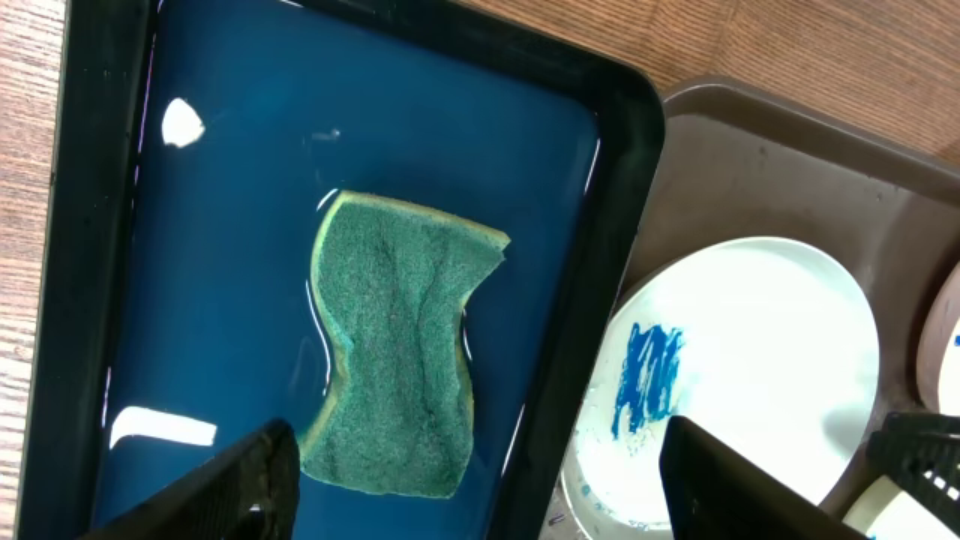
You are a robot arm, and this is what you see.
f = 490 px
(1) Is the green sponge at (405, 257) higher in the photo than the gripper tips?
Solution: Yes
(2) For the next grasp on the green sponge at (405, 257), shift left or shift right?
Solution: Left
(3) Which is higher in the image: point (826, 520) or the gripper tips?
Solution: The gripper tips
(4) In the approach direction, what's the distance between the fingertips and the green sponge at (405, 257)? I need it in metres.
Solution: 0.089 metres
